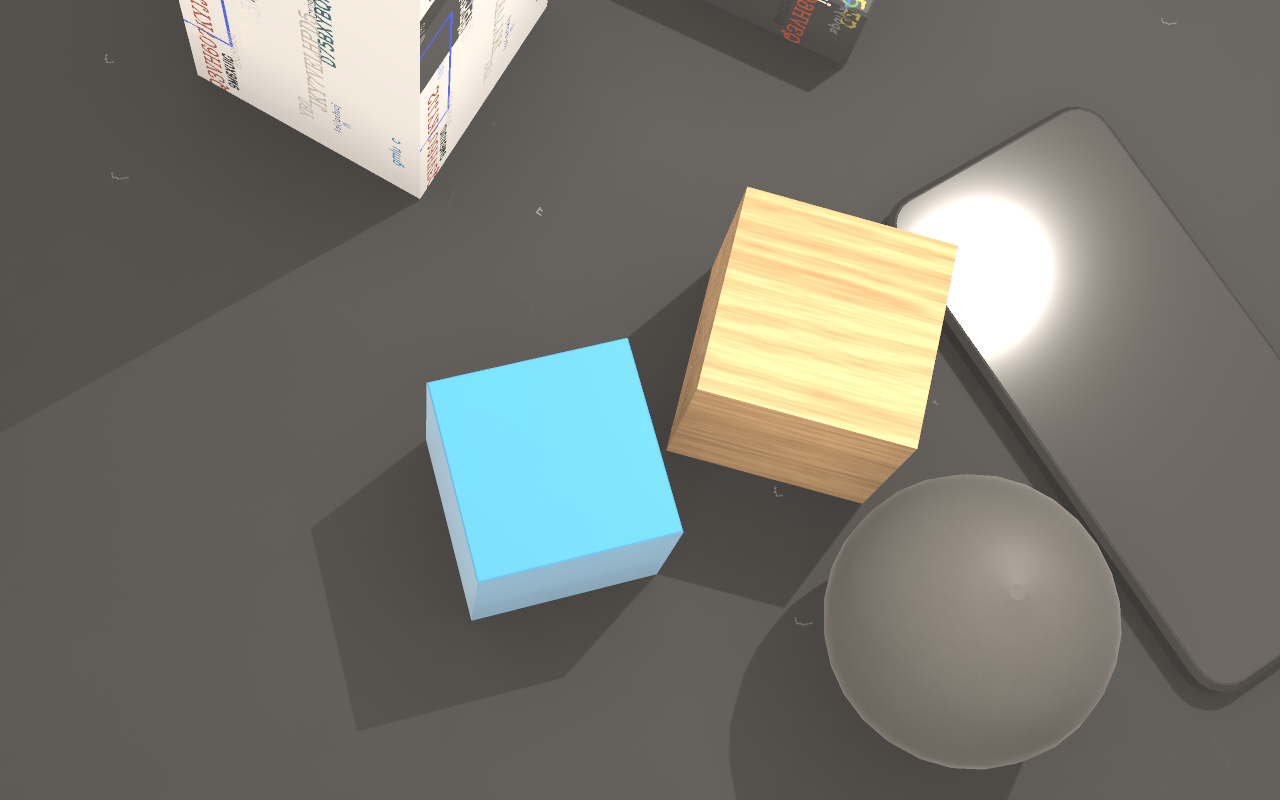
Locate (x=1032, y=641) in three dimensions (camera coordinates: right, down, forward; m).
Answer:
(0.082, 0.051, 0.366)

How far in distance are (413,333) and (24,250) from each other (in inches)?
3.86

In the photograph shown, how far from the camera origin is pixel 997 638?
365 millimetres

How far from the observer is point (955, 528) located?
0.376m

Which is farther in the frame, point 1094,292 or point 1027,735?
point 1094,292

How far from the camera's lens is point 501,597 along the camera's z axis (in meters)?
0.399

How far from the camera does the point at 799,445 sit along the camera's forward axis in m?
0.408

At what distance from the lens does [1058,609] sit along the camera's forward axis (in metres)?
0.369

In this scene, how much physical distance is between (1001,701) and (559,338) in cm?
14.5

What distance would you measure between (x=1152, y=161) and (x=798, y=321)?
0.141 m

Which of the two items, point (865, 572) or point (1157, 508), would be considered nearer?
point (865, 572)

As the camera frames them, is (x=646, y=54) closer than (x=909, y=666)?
No

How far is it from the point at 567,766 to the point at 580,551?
6.2 cm

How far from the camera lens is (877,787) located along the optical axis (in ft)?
1.373

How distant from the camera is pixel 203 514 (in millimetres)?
418

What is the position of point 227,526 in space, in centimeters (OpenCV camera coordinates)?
(-9.9, 3.0, 41.8)

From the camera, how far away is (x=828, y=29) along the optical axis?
0.463 m
